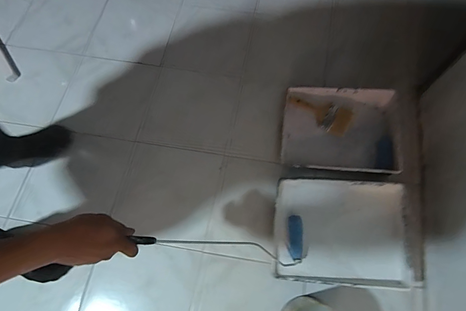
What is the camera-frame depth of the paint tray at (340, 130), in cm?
96.7
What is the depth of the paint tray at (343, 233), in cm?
84.8
